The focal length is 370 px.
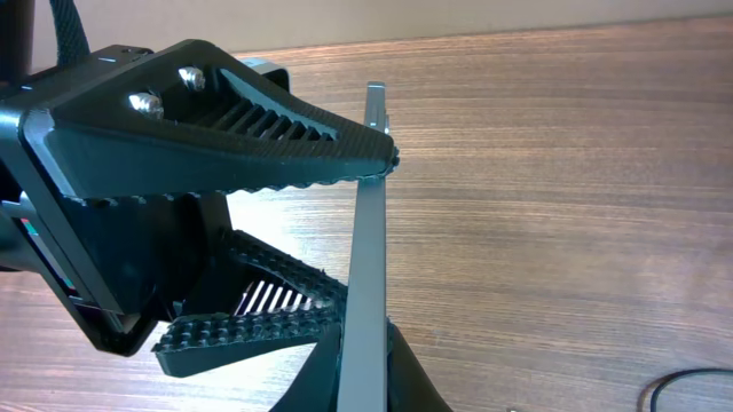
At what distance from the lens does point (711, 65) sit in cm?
41.6

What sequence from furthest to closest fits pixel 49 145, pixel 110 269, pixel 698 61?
pixel 698 61 > pixel 110 269 > pixel 49 145

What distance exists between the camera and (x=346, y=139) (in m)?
0.105

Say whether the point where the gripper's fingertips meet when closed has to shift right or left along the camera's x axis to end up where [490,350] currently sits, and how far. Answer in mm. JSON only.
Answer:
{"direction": "right", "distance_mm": 126}

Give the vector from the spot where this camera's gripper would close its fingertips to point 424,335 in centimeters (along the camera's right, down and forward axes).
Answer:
(6.3, 10.0, 28.6)

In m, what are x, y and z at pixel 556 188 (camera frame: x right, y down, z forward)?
(0.211, -0.018, 0.404)

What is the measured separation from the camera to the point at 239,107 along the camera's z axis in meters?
0.115

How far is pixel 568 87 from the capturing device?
0.440 metres

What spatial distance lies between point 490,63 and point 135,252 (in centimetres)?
46.9

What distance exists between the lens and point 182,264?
0.471 feet

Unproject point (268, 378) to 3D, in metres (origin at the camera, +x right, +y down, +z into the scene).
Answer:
(-0.101, 0.186, 0.397)

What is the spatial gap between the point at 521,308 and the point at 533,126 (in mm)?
209

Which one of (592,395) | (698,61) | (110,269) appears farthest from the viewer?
(698,61)

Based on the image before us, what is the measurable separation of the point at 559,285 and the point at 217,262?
34.0 centimetres

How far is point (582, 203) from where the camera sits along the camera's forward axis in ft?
1.292

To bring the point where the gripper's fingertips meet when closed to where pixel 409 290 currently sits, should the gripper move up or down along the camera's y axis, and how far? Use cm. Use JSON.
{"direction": "down", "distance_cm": 5.6}

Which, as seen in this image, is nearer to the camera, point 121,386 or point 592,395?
point 592,395

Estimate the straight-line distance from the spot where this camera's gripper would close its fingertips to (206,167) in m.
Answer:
0.058

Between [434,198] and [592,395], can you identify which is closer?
[592,395]

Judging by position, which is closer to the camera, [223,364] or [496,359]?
[223,364]

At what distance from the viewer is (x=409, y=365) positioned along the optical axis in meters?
0.069

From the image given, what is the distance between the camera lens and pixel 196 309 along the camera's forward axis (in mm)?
147

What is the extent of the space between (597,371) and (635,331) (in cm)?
5.3

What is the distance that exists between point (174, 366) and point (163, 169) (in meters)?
0.087

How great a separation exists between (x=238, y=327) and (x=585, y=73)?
0.481 metres

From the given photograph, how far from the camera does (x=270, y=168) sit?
0.093 metres

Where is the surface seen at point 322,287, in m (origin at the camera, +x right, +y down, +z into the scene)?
(-0.017, 0.035, 0.159)
